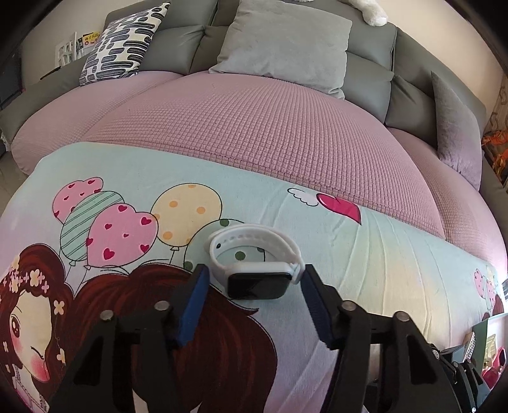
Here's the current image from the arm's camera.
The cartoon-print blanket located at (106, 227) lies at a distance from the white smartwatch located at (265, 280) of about 5.0 in.
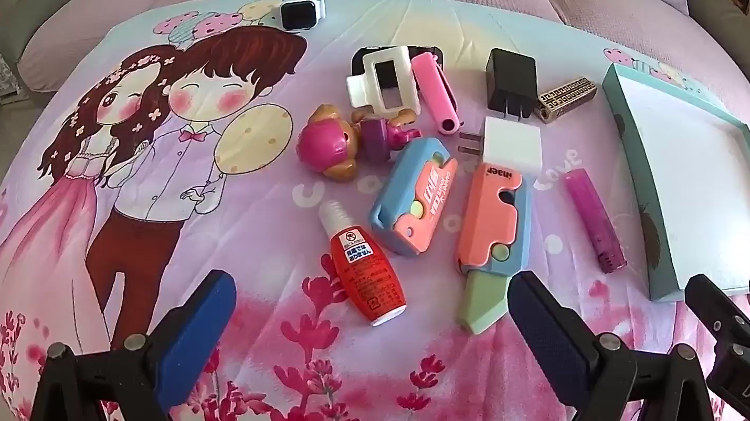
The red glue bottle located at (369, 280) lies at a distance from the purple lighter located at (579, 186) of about 6.4 in.
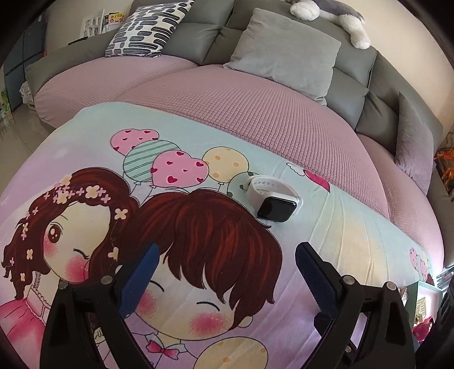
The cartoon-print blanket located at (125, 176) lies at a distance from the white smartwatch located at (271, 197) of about 5.9 in.
